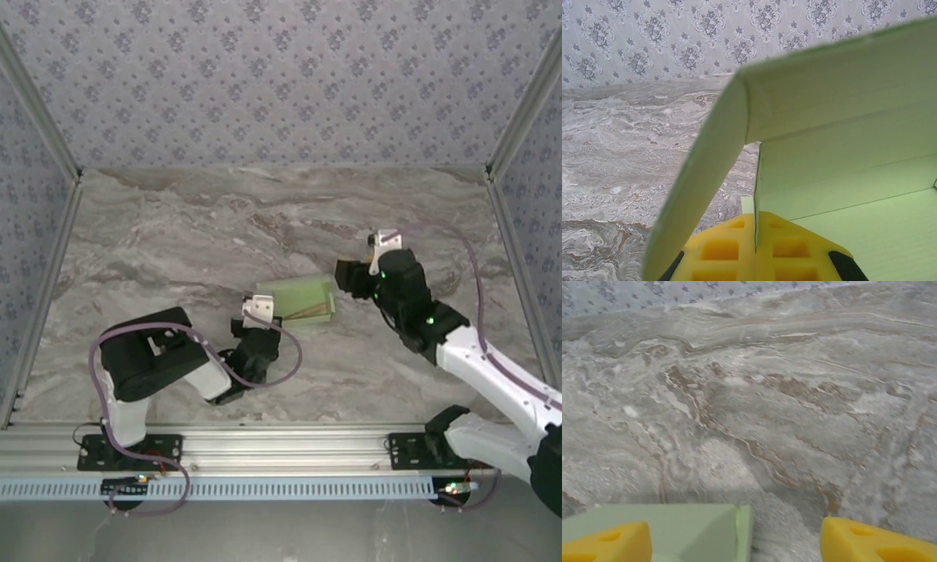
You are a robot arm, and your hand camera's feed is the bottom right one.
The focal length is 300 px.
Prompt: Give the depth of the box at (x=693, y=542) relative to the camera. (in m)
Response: 0.165 m

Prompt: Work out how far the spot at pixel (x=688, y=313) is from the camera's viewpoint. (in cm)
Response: 53.0 cm

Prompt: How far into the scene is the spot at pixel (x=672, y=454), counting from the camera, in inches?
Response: 14.0 in

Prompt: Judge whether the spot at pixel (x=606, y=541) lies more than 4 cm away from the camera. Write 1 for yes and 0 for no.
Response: 1

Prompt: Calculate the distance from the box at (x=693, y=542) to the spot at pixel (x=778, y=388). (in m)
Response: 0.250 m

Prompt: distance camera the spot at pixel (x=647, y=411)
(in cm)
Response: 40.9 cm

